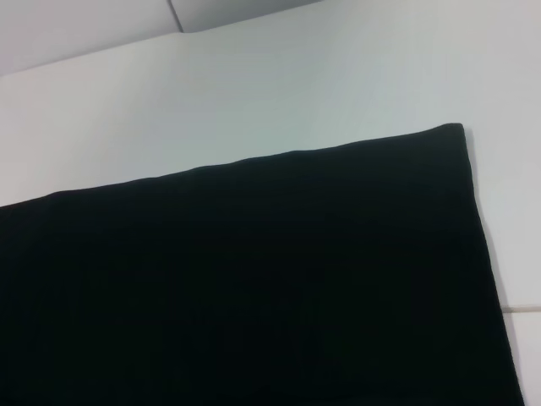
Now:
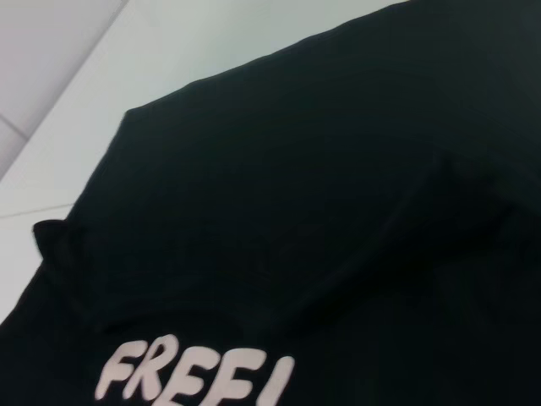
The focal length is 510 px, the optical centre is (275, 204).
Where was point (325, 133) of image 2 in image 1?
[226, 288]
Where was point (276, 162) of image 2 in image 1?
[162, 318]
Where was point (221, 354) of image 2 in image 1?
out of view
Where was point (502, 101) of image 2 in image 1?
[431, 285]
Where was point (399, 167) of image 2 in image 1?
[317, 350]
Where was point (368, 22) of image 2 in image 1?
[277, 164]
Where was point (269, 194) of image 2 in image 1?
[149, 363]
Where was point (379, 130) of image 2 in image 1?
[293, 296]
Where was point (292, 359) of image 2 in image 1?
out of view
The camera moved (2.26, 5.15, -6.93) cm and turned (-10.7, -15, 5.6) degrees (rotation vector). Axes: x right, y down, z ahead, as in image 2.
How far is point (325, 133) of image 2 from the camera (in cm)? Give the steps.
In image 1: (226, 288)
Lens distortion: small
With the camera's turn undone = (226, 288) rotated by (10.7, 15, -5.6) degrees = (364, 190)
Disparity in y = 190 − 133 = 57 px
Pixels from centre = 190 − 204 = -14 px
Depth = (focal length × move down − pixels from centre × move ahead) / disparity = (510 × 5.15 − (-14) × (-6.93)) / 57 = (2626.5 − 97.02) / 57 = 2529.48 / 57 = 44.4 cm
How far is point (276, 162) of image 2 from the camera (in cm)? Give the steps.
In image 1: (162, 318)
Lens distortion: small
With the camera's turn undone = (162, 318) rotated by (10.7, 15, -5.6) degrees = (305, 223)
Disparity in y = 223 − 162 = 61 px
Pixels from centre = 223 − 204 = 19 px
Depth = (focal length × move down − pixels from centre × move ahead) / disparity = (510 × 5.15 − 19 × (-6.93)) / 61 = (2626.5 − (-131.67)) / 61 = 2758.17 / 61 = 45.2 cm
